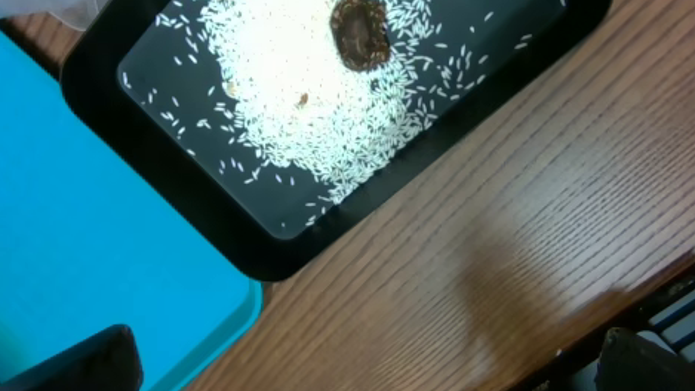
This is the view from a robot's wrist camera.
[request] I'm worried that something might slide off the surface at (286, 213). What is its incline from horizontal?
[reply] 1 deg
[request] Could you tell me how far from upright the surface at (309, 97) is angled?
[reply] 89 deg
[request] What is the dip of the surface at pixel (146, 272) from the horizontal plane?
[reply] 0 deg
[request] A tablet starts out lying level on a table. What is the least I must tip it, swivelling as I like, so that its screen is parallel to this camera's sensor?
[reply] 24 deg
